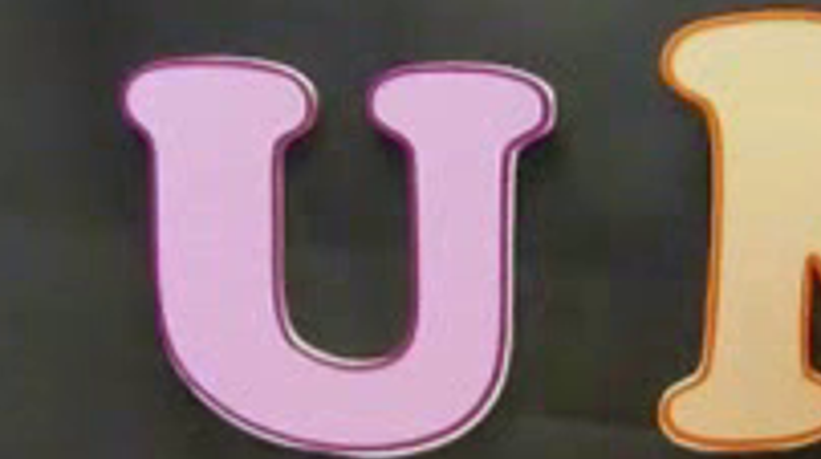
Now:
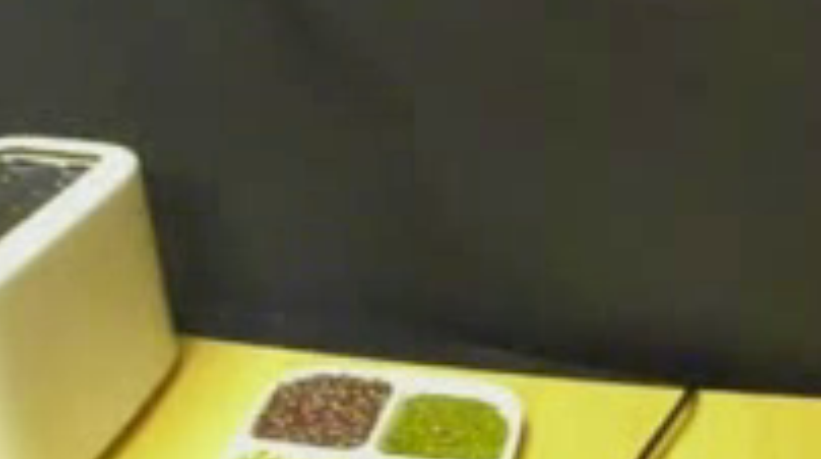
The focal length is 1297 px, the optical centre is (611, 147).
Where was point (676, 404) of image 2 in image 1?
out of view
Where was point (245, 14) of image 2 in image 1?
out of view
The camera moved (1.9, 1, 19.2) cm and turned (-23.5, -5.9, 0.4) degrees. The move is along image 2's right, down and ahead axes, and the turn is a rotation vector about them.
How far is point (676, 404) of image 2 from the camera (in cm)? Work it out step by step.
Match in image 1: out of view, so can't triangulate
Estimated depth ~ 70.9 cm
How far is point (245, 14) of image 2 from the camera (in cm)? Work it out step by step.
Match in image 1: out of view, so can't triangulate
Estimated depth ~ 70.7 cm
